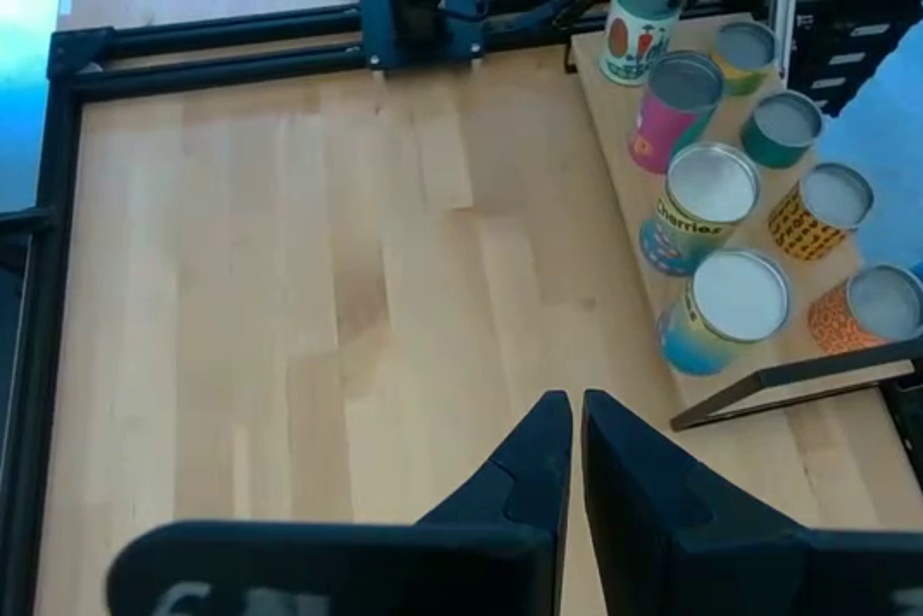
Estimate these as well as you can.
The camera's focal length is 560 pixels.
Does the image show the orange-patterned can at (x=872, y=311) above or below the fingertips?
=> above
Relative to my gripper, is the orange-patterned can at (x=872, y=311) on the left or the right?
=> right
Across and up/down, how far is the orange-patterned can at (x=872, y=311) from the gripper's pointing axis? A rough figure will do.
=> 25cm to the right / 8cm down
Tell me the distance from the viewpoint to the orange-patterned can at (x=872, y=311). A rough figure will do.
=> about 41cm
